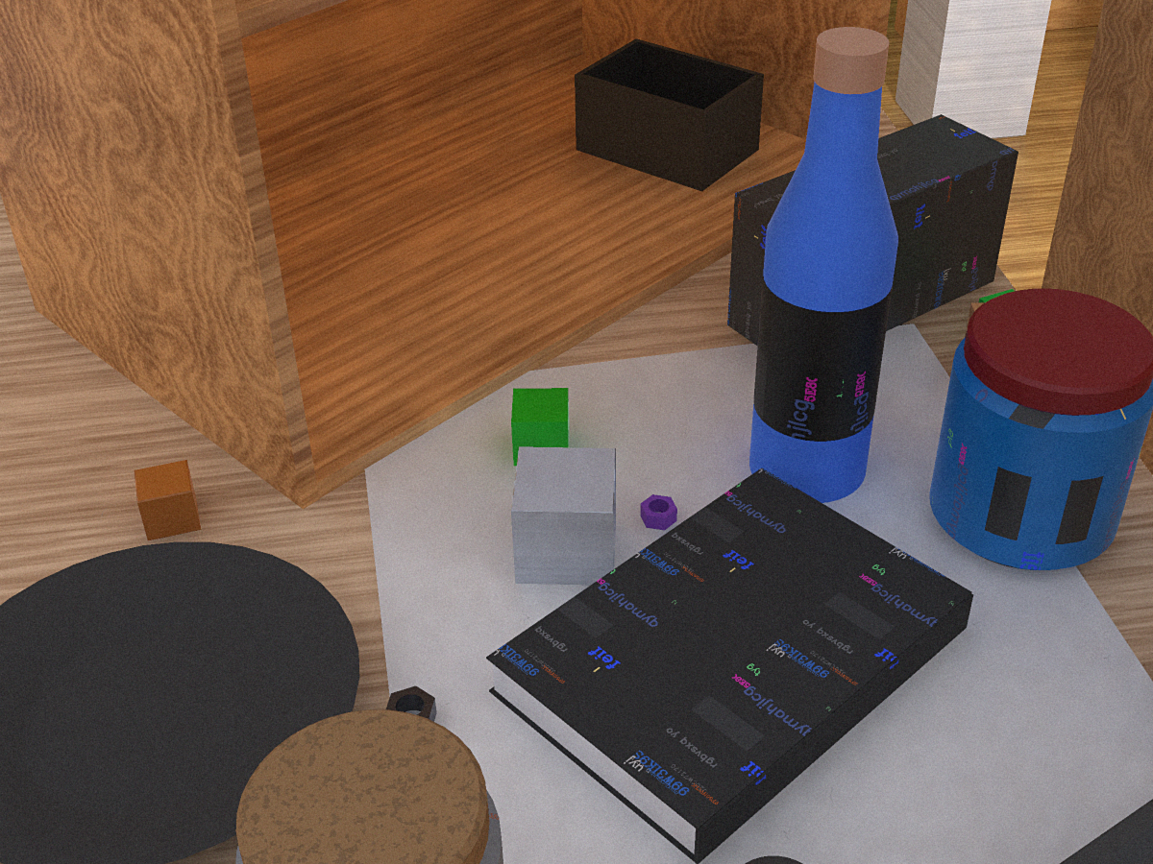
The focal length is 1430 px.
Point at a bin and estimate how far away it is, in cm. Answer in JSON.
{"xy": [666, 124], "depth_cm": 94.4}
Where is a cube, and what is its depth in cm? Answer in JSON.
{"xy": [539, 419], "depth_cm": 73.1}
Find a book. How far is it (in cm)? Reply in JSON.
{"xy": [727, 657], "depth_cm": 61.0}
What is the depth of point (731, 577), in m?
0.648
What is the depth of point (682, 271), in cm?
88.3
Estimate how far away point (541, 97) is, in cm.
107.3
